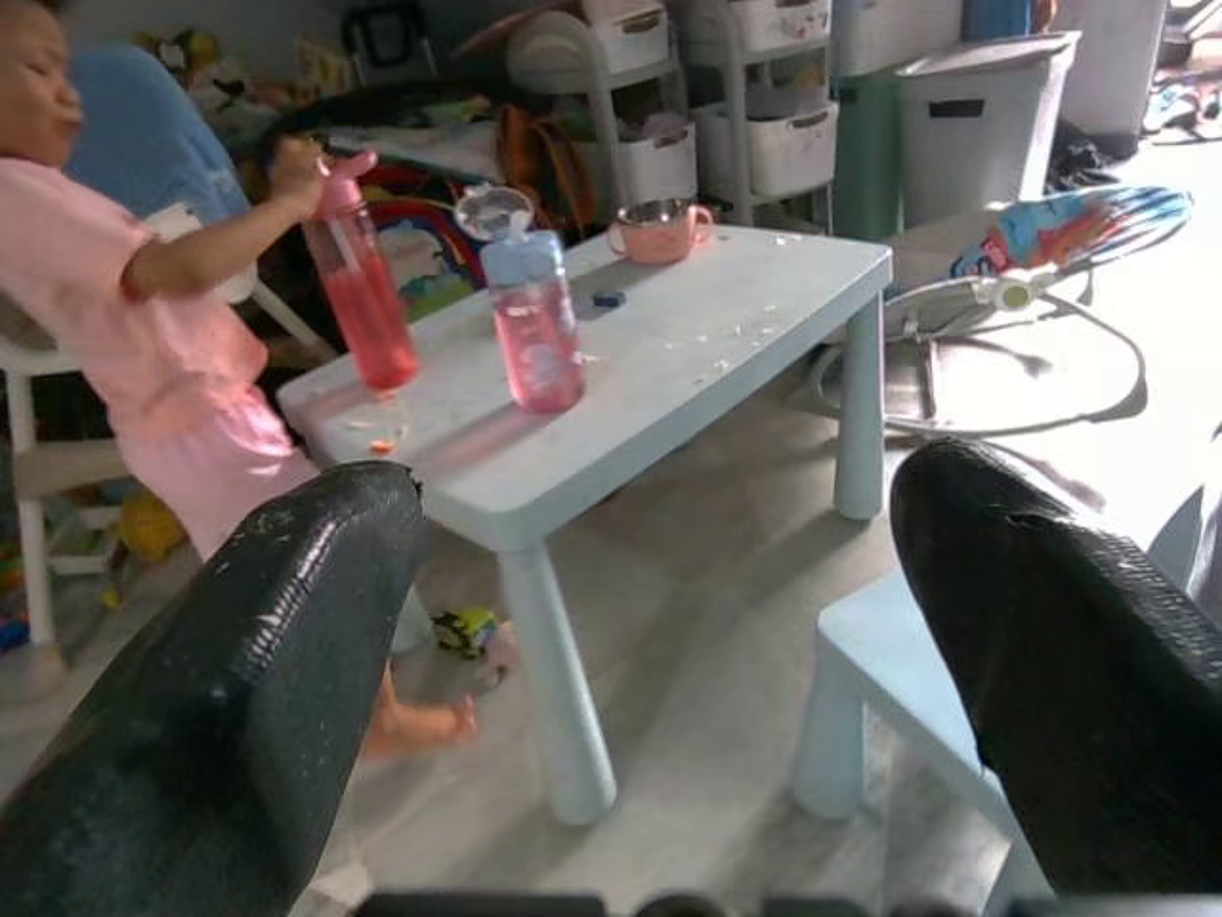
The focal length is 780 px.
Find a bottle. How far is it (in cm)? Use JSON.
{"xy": [340, 237], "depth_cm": 87.4}
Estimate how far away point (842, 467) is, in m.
1.221
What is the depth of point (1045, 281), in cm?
125.4
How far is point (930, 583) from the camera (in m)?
0.094
